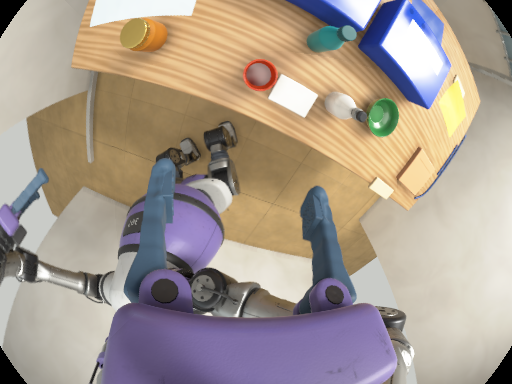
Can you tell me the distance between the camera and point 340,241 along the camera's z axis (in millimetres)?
2213

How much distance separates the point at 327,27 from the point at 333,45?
0.045 meters

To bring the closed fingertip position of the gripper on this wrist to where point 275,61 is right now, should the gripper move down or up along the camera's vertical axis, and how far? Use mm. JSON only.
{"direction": "up", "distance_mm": 335}

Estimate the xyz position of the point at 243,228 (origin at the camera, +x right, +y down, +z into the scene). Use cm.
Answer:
(-13.7, 40.0, 194.1)

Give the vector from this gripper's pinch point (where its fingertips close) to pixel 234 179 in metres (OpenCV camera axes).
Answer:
(-0.097, -0.059, 0.754)

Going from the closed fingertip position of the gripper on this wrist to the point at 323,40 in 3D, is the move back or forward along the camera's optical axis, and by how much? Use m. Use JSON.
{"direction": "forward", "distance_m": 0.128}

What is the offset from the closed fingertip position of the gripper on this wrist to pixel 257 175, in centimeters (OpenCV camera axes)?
(2.3, -13.6, 138.7)

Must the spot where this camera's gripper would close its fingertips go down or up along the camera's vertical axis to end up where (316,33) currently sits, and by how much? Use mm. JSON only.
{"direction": "up", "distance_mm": 348}

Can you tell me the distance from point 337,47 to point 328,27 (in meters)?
0.049

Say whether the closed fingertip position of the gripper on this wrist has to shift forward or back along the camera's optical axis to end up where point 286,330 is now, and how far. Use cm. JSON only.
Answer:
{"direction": "back", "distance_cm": 9.9}

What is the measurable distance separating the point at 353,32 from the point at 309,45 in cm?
16.6

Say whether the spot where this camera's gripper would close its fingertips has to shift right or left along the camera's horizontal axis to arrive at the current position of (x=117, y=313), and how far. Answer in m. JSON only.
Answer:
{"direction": "left", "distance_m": 0.025}

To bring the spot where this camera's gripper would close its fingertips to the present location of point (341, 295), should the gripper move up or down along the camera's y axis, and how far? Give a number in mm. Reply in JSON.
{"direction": "down", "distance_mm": 46}

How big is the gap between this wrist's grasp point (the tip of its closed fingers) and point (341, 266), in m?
0.088

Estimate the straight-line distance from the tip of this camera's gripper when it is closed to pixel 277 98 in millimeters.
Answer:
394

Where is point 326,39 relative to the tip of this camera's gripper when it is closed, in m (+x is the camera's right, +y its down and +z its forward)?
(0.154, -0.309, 0.119)

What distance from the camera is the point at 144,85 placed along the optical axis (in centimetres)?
98.2

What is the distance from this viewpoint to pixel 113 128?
1.147 m

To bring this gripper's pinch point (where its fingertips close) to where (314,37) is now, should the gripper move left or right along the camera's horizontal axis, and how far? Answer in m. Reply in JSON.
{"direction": "right", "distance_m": 0.143}

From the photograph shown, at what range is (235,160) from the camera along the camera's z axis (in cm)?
142.6
